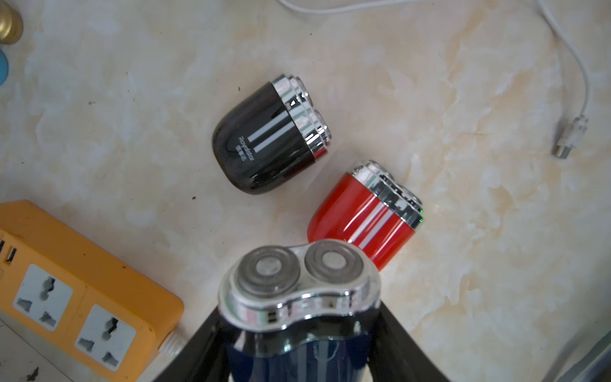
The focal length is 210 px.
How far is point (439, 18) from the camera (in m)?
0.149
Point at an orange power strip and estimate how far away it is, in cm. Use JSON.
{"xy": [98, 309], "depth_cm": 14.3}
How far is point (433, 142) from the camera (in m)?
0.155
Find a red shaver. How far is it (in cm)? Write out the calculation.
Position in the image: (370, 212)
Endpoints: (330, 192), (401, 246)
Span in pixels = √((401 − 330)² + (246 − 192)²) = 89 px
Physical span ≈ 5.2 cm
Distance from the camera = focal length × physical span / span in pixels = 210 × 5.2 / 89 = 12.3 cm
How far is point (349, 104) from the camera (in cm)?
15.5
